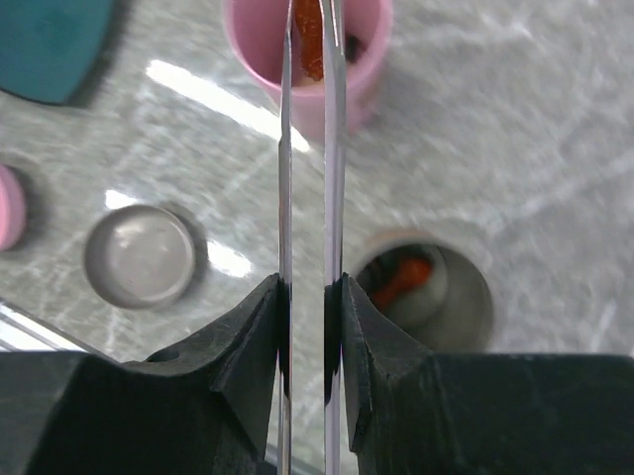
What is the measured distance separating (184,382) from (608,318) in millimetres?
464

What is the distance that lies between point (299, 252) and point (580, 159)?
11.73 inches

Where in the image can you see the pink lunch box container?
(349,97)

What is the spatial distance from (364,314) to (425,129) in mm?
335

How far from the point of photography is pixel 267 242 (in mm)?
419

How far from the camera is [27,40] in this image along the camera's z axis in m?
0.41

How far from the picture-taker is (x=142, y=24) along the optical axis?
16.41 inches

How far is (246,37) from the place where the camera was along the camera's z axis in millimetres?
283

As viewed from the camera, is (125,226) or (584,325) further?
(125,226)

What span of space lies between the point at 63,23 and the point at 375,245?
0.41 metres

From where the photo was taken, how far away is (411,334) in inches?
15.44

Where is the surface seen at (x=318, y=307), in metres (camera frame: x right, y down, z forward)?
(-0.006, 0.077, 0.419)

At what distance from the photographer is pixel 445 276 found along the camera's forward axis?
40.1 centimetres

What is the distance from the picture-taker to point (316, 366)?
1.390 ft

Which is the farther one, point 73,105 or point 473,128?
point 73,105

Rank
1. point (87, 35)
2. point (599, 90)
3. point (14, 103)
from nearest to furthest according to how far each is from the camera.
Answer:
point (599, 90) → point (87, 35) → point (14, 103)

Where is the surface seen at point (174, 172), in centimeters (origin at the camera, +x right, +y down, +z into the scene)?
(-16.3, -6.9, 42.4)

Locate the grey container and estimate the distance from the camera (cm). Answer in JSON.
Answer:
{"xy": [425, 288], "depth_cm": 40.1}

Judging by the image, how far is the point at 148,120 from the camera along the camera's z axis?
16.67 inches
